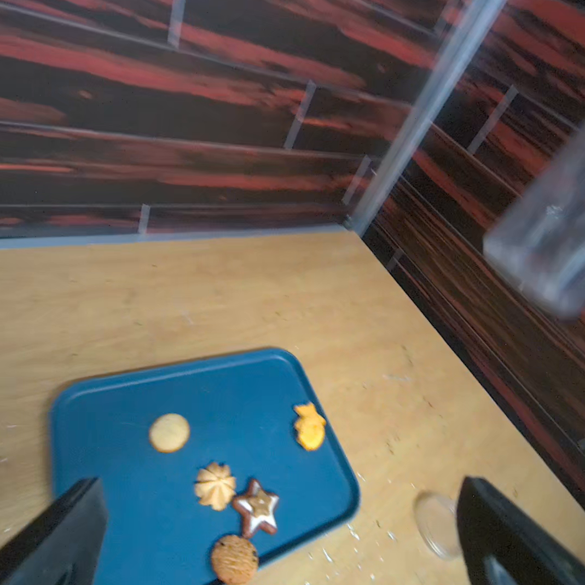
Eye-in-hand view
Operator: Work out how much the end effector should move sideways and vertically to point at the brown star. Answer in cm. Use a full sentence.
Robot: The sideways and vertical offset from the gripper's axis to the brown star is 2 cm left and 27 cm down.
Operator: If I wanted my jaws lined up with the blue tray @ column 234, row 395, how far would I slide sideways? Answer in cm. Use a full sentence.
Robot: To line the gripper up with the blue tray, it needs to move 5 cm left.
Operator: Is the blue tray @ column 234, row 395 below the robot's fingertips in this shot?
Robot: No.
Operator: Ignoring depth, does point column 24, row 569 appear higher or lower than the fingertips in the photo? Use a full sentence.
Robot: Point column 24, row 569 is lower in the photo.
